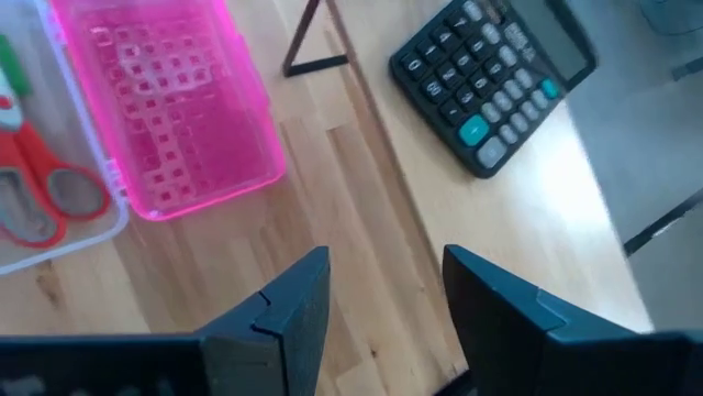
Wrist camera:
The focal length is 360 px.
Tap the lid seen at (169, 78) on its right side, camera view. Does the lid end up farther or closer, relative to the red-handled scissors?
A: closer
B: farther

A: closer

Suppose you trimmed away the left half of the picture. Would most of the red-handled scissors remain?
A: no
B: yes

A: no

